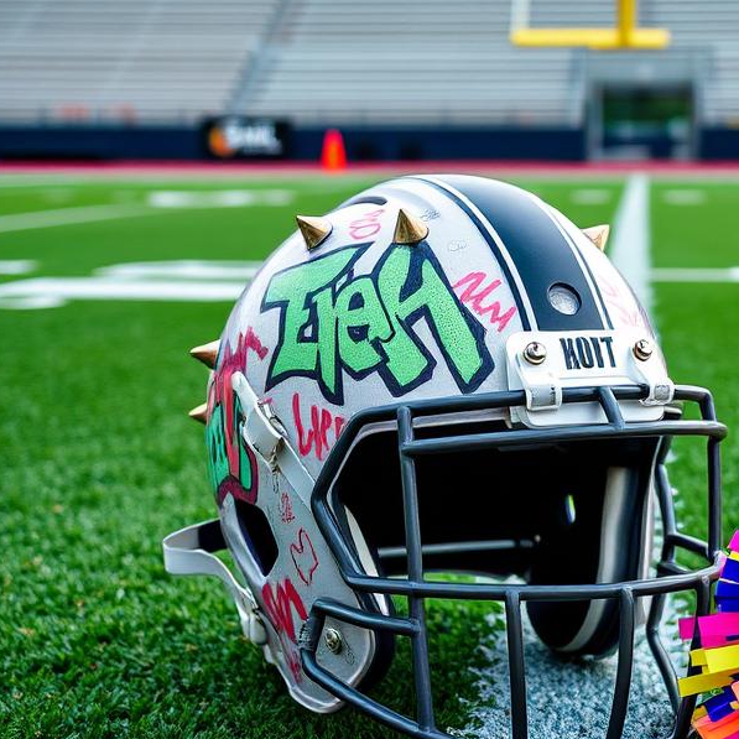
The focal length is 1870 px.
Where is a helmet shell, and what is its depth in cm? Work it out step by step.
Position in the image: (376, 358)
Edge pixels: (240, 567), (510, 187)
Span in the image = √((510 − 240)² + (567 − 187)²) = 466 px
Physical span ≈ 25.5 cm
Distance = focal length × physical span ÷ span in the image = 1870 × 25.5 ÷ 466 = 102.3 cm
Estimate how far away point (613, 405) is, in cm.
95.7
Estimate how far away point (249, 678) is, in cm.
116.4
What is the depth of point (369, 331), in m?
1.00
